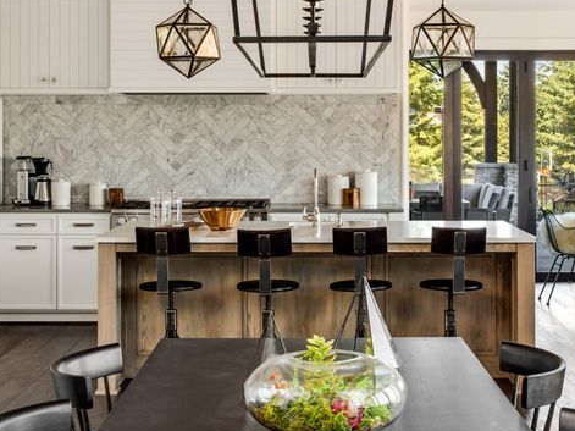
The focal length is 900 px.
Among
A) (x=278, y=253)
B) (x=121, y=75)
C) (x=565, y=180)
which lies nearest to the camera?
(x=278, y=253)

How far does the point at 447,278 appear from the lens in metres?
5.27

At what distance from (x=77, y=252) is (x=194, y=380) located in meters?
4.55

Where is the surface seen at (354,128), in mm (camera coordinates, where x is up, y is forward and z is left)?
(729, 7481, -563)

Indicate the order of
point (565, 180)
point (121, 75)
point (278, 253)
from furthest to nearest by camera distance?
1. point (565, 180)
2. point (121, 75)
3. point (278, 253)

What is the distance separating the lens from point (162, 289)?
5016mm

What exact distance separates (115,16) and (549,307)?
4.30m

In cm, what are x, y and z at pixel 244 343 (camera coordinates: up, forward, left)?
(-45, 323, 15)

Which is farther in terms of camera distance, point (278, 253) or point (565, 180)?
point (565, 180)

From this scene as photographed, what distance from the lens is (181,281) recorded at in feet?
17.0

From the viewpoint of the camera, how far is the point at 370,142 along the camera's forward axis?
24.5 feet

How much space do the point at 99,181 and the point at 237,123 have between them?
1231mm

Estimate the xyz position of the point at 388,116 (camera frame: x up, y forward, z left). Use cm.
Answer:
(83, 746, -85)

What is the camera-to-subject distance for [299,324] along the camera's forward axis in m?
5.50

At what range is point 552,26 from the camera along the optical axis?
865 centimetres

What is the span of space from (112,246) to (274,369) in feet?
10.6

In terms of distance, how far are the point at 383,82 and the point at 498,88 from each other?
2239 millimetres

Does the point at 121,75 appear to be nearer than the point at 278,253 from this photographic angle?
No

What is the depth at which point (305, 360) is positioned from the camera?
213cm

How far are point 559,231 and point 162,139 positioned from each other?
3.42 meters

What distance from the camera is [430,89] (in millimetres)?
8923

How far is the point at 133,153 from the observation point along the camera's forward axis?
7.53 m
